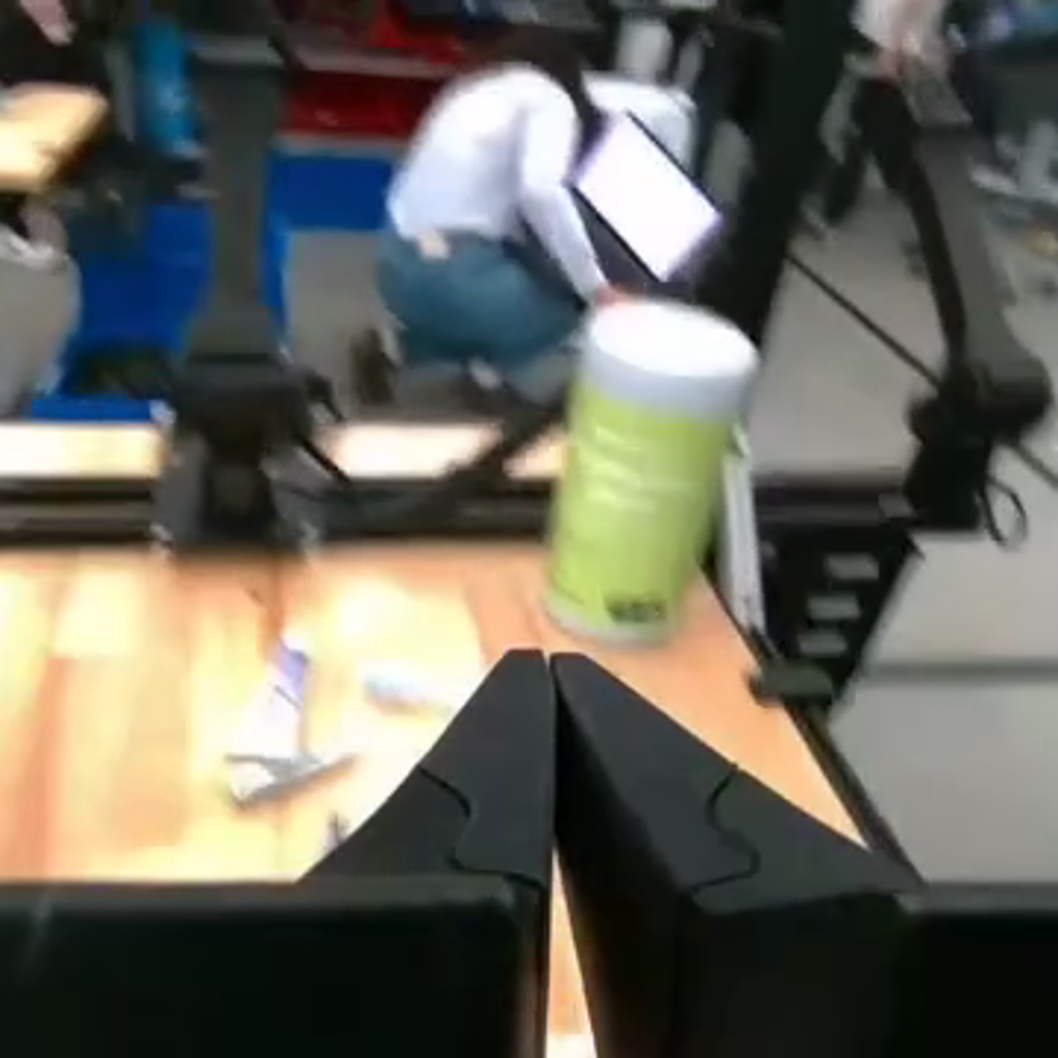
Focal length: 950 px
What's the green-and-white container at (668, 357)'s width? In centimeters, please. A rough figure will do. 10 cm
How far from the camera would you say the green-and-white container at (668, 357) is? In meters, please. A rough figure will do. 0.56 m
